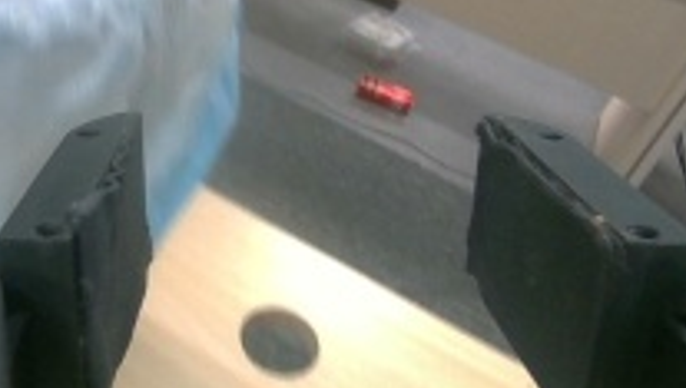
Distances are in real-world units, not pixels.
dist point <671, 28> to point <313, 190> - 0.77 m
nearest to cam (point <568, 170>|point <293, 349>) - Point <568, 170>
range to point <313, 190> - 1.55 m
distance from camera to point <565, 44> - 1.54 m
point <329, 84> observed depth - 1.86 m
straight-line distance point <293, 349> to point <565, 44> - 1.26 m
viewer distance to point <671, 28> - 1.45 m
